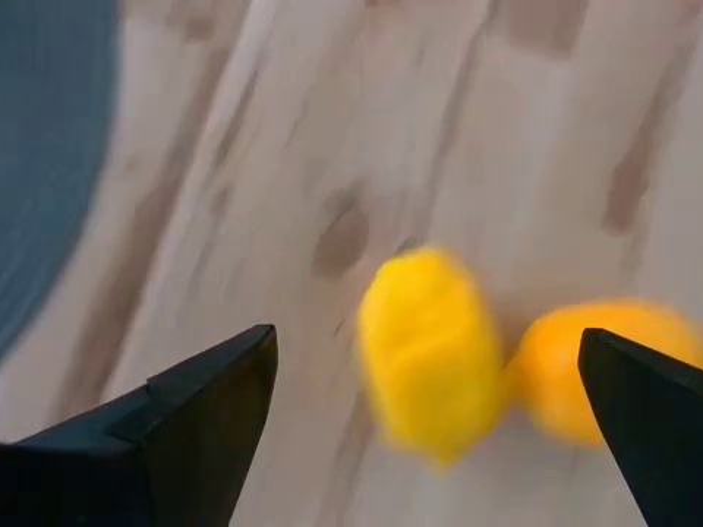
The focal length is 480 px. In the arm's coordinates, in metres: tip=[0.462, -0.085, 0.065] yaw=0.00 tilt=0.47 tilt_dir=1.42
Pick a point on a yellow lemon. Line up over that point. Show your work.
Yellow lemon: pixel (429, 343)
Spot straight below the gripper: (423, 344)
Error right in the picture ≈ 0.002 m
Error up in the picture ≈ 0.000 m
Picture right, in the arm's axes = (cos(yaw), sin(yaw)) = (cos(0.00), sin(0.00)) = (1.000, 0.000)
Picture up, in the arm's axes = (-sin(yaw), cos(yaw)) = (0.000, 1.000)
Move = error right · picture right + error up · picture up = 0.002 · (1.000, 0.000) + 0.000 · (0.000, 1.000) = (0.002, 0.000) m
Goal = tip + move = (0.462, -0.085) + (0.002, 0.000) = (0.464, -0.085) m
Length of the move = √(0.002² + 0.000²) = 0.002 m
Lined up to begin with (within 0.02 m)? 0.002 < 0.02, so yes
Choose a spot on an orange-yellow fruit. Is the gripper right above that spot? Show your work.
Orange-yellow fruit: pixel (642, 321)
Spot straight below the gripper: (423, 344)
Error right in the picture ≈ 0.070 m
Error up in the picture ≈ 0.006 m
Picture right, in the arm's axes = (cos(yaw), sin(yaw)) = (cos(0.00), sin(0.00)) = (1.000, 0.000)
Picture up, in the arm's axes = (-sin(yaw), cos(yaw)) = (0.000, 1.000)
Move = error right · picture right + error up · picture up = 0.070 · (1.000, 0.000) + 0.006 · (0.000, 1.000) = (0.070, 0.006) m
Goal = tip + move = (0.462, -0.085) + (0.070, 0.006) = (0.532, -0.079) m
Length of the move = √(0.070² + 0.006²) = 0.070 m
Lined up (within 0.02 m)? 0.070 ≥ 0.02, so no
